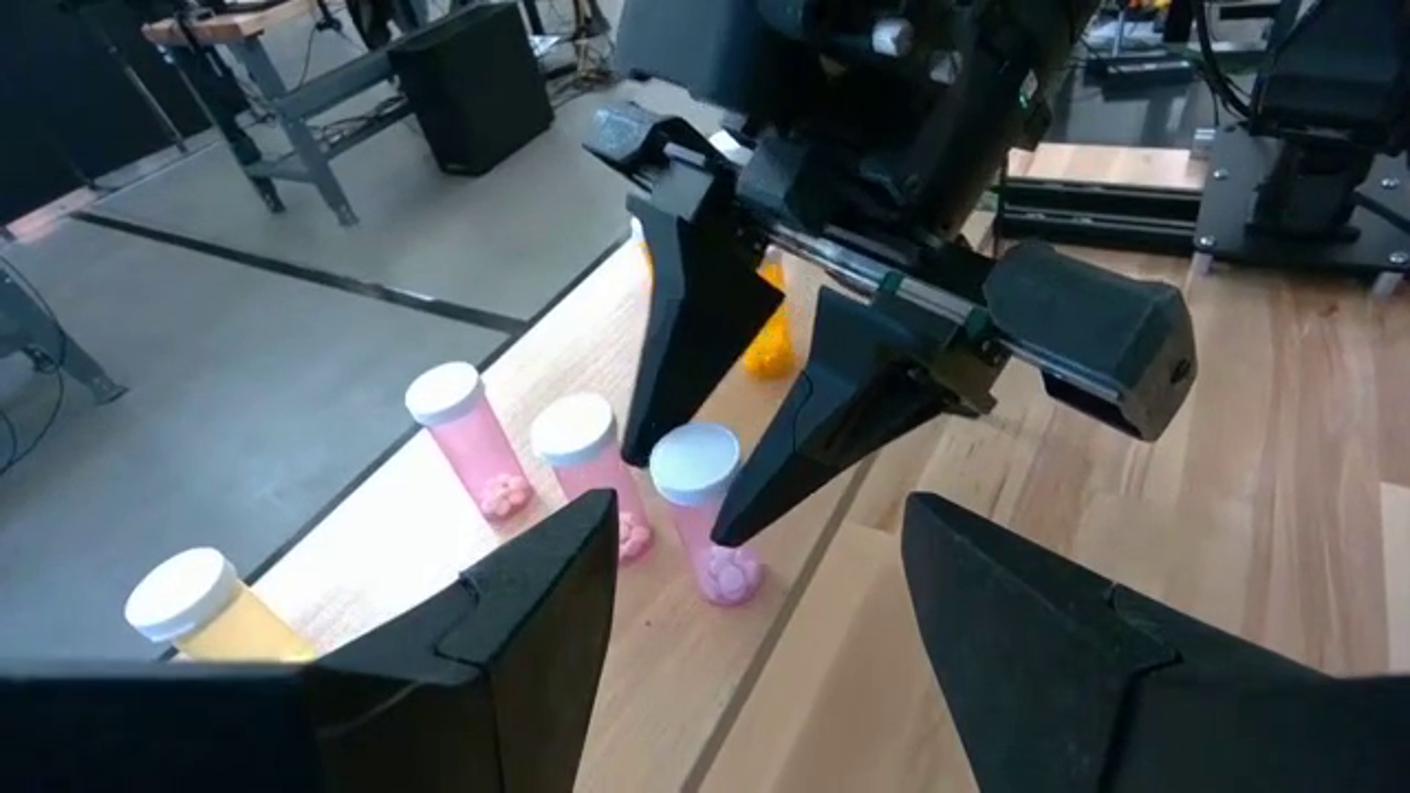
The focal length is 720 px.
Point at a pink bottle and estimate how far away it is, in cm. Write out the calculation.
Location: (448, 404)
Opposite edges: (445, 455), (501, 427)
Size in the image = sqrt((501 - 445)^2 + (455 - 427)^2) = 63 px
Actual size: about 2.2 cm
Distance from the camera = focal length * actual size / size in the image = 720 * 2.2 / 63 = 25.1 cm
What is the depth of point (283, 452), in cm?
200.0
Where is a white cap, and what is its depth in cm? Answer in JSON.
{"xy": [188, 591], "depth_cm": 19.8}
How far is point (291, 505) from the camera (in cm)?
182.3
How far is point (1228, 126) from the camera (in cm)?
62.9
